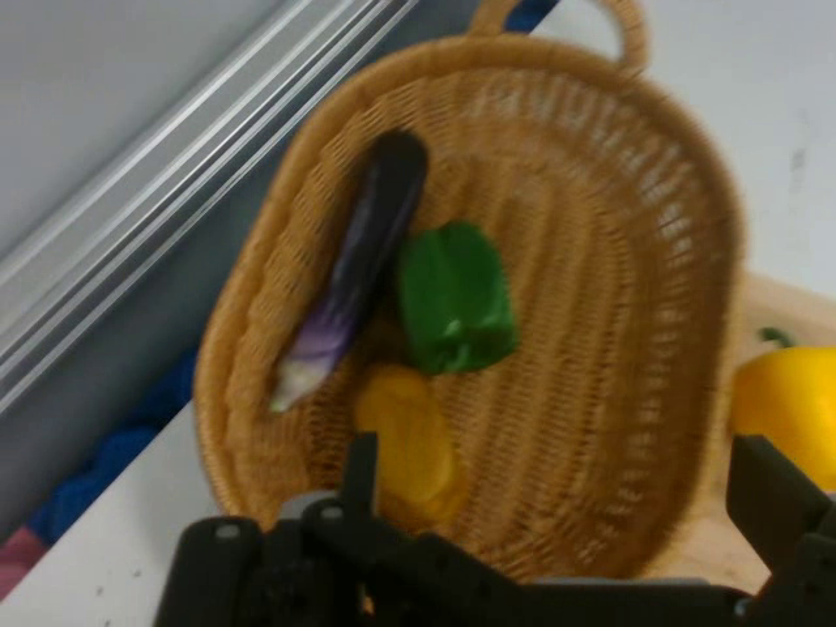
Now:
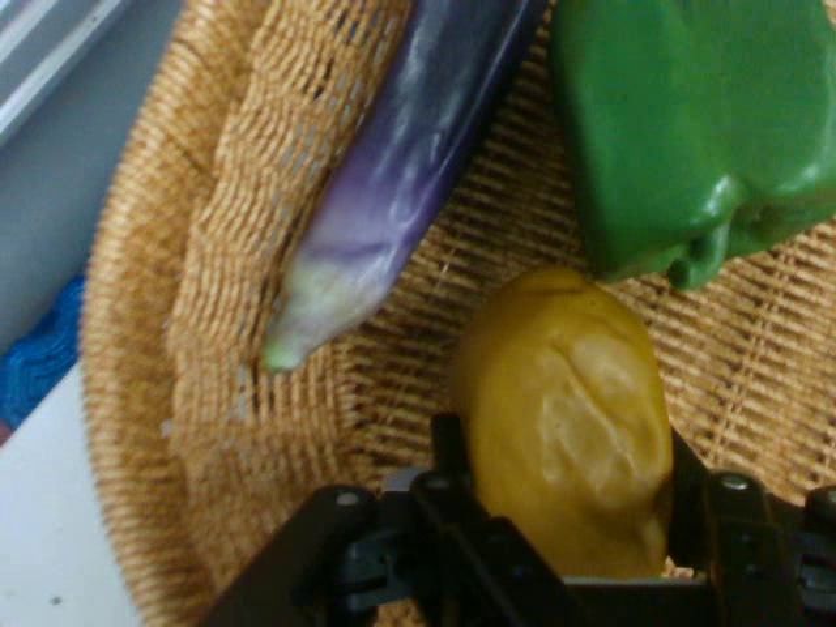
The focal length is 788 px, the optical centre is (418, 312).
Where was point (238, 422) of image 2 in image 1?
[254, 444]
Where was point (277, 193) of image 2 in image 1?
[273, 335]
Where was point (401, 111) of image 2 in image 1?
[333, 295]
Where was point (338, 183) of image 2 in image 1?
[303, 328]
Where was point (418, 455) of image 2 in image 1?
[344, 463]
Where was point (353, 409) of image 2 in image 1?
[312, 443]
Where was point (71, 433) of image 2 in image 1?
[159, 468]
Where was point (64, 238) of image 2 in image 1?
[111, 406]
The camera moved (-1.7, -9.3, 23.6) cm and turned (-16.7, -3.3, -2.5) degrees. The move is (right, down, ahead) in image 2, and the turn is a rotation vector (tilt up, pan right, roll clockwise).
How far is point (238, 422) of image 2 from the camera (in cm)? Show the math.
Same point in image 1: (254, 444)
Lens distortion: small
Corrected for the turn = (254, 444) rotated by (16.7, 3.3, 2.5) degrees = (301, 206)
Disparity in y = 206 − 422 = -216 px
Pixels from centre = 206 − 312 = -106 px
Depth = (focal length × move down − pixels from centre × move ahead) ÷ disparity = (788 × (-9.3) − (-106) × 23.6) ÷ (-216) = (-7328.4 − (-2501.6)) ÷ (-216) = -4826.8 ÷ (-216) = 22.3 cm
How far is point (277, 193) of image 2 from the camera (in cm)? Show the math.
Same point in image 1: (273, 335)
Lens distortion: small
Corrected for the turn = (273, 335) rotated by (16.7, 3.3, 2.5) degrees = (320, 96)
Disparity in y = 96 − 193 = -97 px
Pixels from centre = 96 − 312 = -216 px
Depth = (focal length × move down − pixels from centre × move ahead) ÷ disparity = (788 × (-9.3) − (-216) × 23.6) ÷ (-97) = (-7328.4 − (-5097.6)) ÷ (-97) = -2230.8 ÷ (-97) = 23.0 cm
